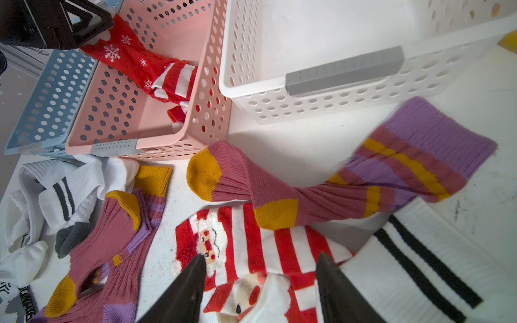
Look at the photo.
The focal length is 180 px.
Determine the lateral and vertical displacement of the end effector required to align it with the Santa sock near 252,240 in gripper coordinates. 0.008 meters to the left / 0.065 meters down.
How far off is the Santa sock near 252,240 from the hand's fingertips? About 0.096 meters.
